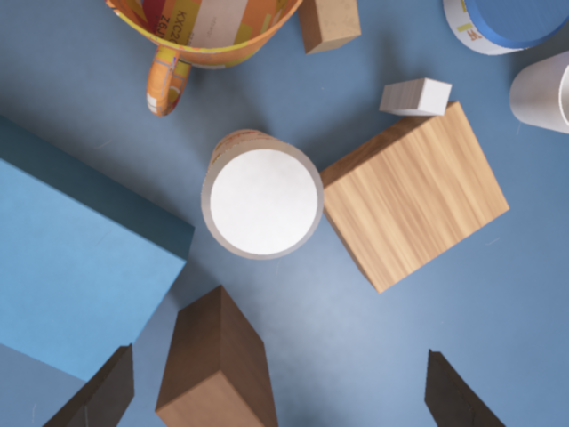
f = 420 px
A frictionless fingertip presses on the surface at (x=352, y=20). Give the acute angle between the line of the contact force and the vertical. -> ~0 deg
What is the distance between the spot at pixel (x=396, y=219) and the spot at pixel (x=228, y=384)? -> ~0.150 m
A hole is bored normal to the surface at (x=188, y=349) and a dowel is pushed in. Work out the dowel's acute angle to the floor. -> ~0 deg
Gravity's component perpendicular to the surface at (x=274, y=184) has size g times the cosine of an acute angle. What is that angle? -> ~0 deg
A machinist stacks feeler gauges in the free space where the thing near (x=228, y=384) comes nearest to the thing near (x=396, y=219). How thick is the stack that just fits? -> ~0.095 m
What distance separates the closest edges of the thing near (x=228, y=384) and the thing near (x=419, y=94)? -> ~0.176 m
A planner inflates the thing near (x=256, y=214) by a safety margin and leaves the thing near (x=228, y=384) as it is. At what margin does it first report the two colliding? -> ~0.066 m
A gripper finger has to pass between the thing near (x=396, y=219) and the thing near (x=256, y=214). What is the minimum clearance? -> ~0.017 m
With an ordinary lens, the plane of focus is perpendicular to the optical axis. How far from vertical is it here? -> ~75 deg
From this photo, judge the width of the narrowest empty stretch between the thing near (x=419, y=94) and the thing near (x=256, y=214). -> ~0.079 m
